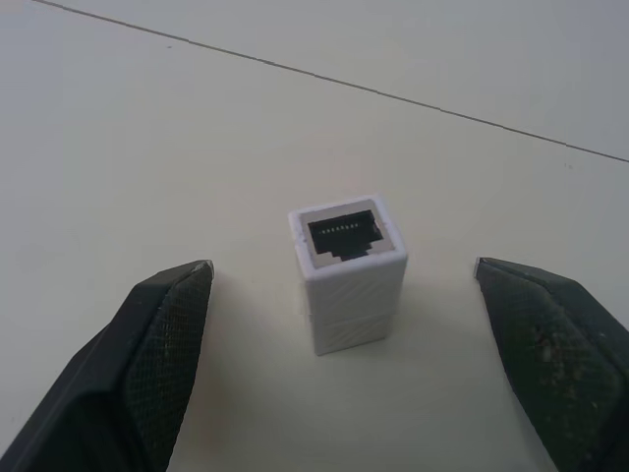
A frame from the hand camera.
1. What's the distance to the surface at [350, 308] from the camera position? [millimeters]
It's roughly 82 millimetres from the lens.
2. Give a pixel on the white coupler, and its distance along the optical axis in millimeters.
[349, 257], 76 millimetres
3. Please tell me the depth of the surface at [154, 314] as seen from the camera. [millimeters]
About 66 millimetres.
